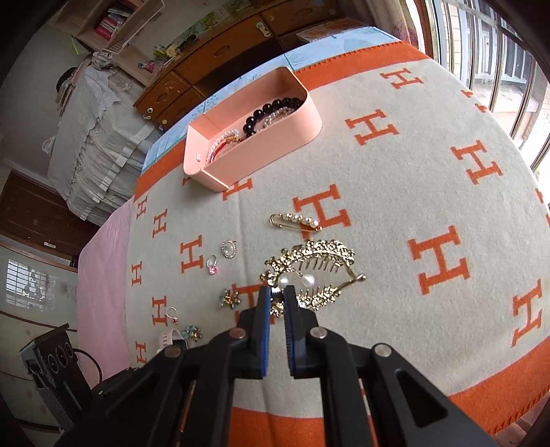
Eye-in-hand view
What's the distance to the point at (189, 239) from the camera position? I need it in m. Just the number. 0.269
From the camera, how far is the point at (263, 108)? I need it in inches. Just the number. 10.0
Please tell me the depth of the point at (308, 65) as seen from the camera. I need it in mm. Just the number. 263
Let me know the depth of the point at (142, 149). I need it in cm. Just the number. 103.4
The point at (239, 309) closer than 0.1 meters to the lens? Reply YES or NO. NO
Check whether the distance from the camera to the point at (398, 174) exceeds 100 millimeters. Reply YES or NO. YES
